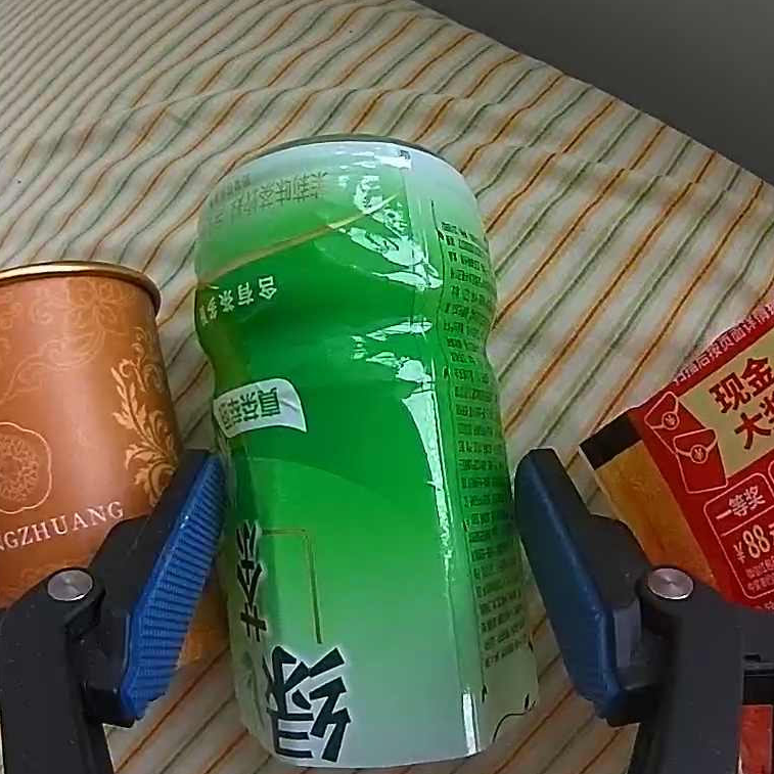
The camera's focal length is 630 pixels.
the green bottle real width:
0.05 m
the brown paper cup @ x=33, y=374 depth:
0.11 m
